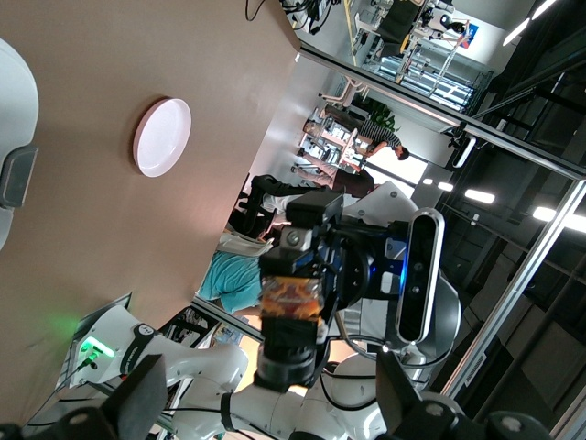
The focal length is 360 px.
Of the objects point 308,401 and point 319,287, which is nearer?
point 319,287

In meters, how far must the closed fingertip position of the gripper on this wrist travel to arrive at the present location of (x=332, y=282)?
0.147

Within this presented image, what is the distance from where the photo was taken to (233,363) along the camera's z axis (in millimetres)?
853

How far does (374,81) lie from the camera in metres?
1.444

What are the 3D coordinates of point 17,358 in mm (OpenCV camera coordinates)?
(-553, 268, 700)

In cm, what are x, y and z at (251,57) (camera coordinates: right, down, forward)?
(-13.2, -49.3, 104.5)

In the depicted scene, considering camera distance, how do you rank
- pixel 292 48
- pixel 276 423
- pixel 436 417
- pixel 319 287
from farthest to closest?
pixel 292 48 > pixel 276 423 > pixel 319 287 > pixel 436 417

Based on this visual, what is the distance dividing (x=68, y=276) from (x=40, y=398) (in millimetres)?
357

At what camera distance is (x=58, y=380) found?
87.7 centimetres

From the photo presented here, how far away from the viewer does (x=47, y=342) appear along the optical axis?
0.766 metres

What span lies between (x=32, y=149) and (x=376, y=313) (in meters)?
0.369

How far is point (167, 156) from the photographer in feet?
2.815

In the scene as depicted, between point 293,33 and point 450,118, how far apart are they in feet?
2.245

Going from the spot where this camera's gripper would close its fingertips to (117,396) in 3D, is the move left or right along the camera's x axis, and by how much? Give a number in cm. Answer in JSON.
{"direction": "left", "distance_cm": 4.9}

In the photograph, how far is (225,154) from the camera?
1219 millimetres

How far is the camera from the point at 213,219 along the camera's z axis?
1407 millimetres

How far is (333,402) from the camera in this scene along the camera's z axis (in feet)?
1.756

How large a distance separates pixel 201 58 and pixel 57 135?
39.5cm

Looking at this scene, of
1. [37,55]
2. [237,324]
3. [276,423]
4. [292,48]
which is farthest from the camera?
[237,324]

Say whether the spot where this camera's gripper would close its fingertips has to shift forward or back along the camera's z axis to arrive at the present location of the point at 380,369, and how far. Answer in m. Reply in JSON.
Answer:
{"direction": "back", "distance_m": 0.019}

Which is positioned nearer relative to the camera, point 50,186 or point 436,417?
point 436,417

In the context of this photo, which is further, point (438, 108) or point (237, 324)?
point (237, 324)

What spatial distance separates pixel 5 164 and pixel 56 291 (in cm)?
47.8

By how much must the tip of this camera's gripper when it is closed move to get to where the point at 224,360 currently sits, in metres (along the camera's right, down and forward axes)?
(-0.161, 0.268, 0.690)

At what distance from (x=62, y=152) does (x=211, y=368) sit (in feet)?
1.837

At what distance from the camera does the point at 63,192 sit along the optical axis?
610mm

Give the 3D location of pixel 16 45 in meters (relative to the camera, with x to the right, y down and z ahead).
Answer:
(-0.341, -0.217, 0.430)
